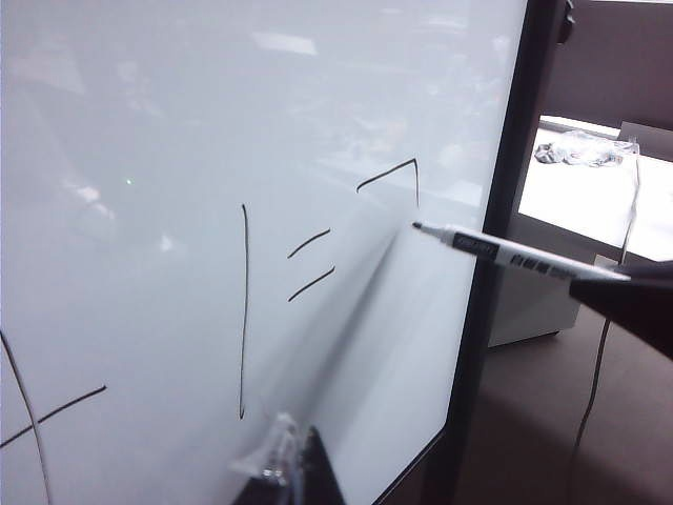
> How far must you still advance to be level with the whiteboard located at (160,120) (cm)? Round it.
11
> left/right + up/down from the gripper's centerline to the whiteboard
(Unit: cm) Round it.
left 6, up 4
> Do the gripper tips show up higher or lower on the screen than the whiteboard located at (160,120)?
lower
